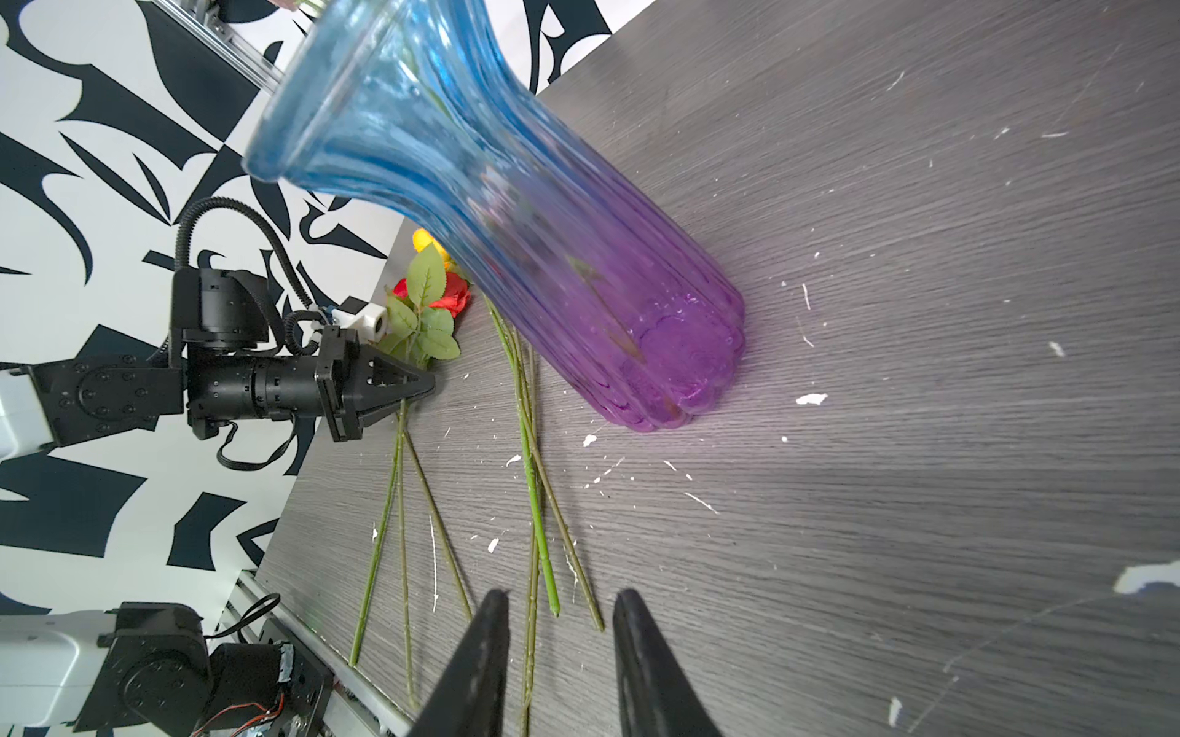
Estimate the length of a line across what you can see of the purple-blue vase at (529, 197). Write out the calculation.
True span: about 20.3 cm
Edges: (305, 44), (744, 345)
Apparent span = sqrt((744 - 305)^2 + (345 - 44)^2) = 532 px
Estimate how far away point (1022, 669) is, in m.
0.130
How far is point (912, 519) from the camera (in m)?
0.161
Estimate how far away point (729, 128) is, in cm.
32.0
